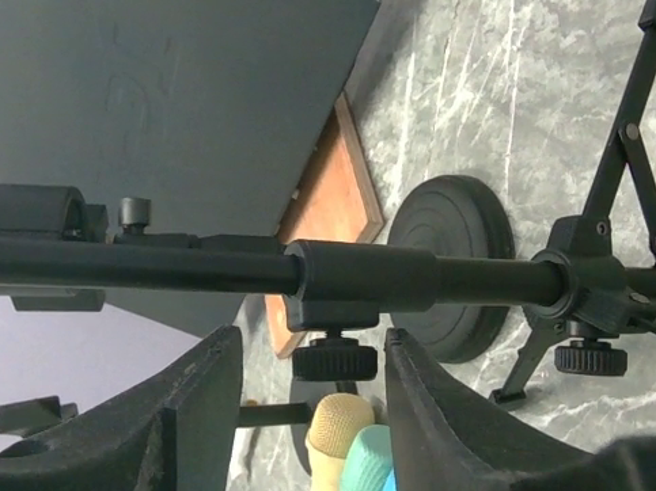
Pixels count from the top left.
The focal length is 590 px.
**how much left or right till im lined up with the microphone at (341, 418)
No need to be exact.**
Right by 1 cm.

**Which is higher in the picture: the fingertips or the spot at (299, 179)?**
The spot at (299, 179).

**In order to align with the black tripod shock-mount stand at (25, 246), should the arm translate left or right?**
Left.

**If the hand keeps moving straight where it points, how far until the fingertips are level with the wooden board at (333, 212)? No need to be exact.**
Roughly 25 cm.

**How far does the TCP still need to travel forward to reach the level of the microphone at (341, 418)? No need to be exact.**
Roughly 9 cm.

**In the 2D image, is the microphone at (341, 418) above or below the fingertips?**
Below.

